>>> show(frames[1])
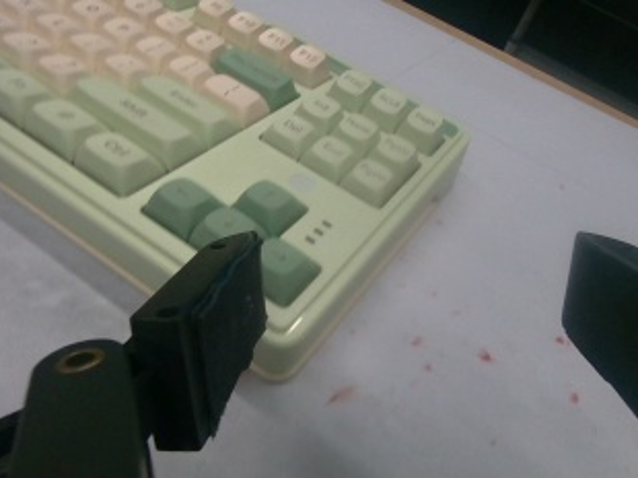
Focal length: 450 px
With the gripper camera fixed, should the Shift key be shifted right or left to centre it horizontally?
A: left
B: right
B
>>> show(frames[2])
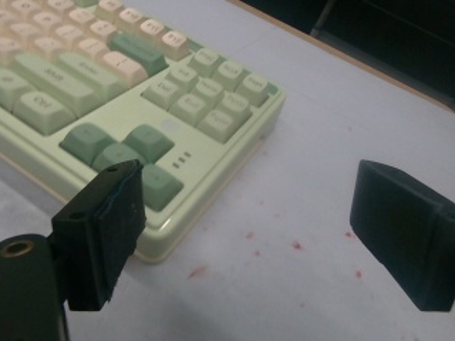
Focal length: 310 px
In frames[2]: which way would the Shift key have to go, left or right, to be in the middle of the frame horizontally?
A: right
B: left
A
